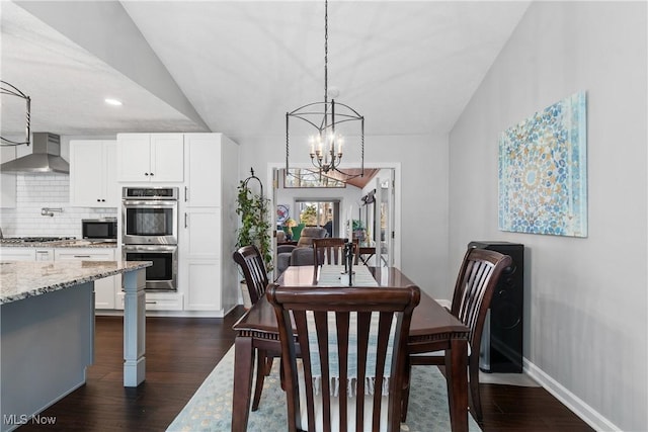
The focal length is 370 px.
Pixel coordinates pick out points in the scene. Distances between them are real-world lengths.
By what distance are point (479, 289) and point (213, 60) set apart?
10.3ft

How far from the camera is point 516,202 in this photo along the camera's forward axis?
2.98 m

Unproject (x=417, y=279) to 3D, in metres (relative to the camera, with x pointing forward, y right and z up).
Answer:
(4.89, 1.25, -0.85)

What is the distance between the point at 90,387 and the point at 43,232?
3331 mm

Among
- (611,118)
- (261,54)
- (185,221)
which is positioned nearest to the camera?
(611,118)

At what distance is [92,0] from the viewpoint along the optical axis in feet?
8.36

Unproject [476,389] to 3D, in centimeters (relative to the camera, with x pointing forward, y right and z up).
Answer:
(204, 85, -96)

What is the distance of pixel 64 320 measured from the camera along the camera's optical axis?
94.3 inches

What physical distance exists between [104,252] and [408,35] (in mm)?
4002

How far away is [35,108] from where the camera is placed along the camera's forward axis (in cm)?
384

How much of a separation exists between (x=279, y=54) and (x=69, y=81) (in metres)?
1.82

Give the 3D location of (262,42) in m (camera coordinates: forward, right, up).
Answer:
(3.38, -0.56, 1.60)

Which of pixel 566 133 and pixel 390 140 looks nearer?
pixel 566 133

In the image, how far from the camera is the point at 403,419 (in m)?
2.06

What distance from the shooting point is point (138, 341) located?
2.57 m

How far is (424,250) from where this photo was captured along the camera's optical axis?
4879 millimetres

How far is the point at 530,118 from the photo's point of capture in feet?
9.16

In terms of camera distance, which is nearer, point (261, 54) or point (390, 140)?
point (261, 54)

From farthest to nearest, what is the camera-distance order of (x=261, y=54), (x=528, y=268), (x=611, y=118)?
(x=261, y=54) > (x=528, y=268) > (x=611, y=118)

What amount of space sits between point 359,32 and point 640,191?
244 cm

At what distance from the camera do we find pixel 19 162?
14.9 feet

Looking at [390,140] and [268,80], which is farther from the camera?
[390,140]

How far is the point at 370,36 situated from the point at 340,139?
4.66 ft
